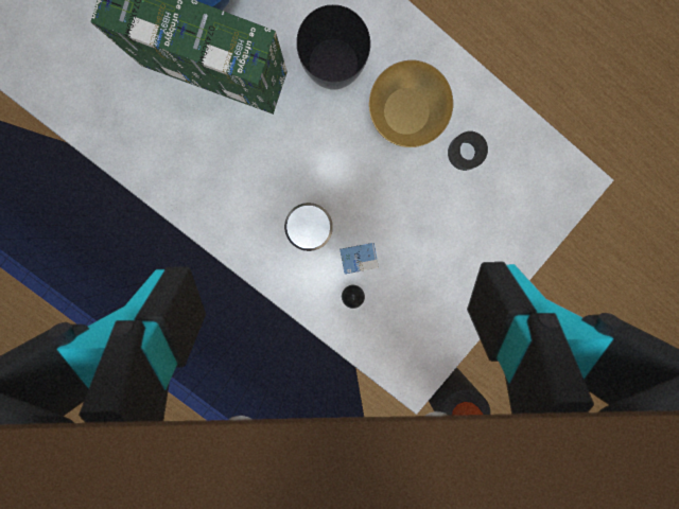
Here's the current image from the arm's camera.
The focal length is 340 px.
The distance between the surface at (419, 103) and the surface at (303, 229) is 30.0 centimeters.
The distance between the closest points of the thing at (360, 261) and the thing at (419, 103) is 16.1 centimeters.
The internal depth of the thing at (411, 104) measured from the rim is 3.2 centimeters.
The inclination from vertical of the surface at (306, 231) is 90°.
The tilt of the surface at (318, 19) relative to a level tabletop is 81°.
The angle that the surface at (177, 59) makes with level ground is 90°.
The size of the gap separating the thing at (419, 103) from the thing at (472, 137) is 3.0 centimeters.
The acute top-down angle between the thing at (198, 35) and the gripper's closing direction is 20°.
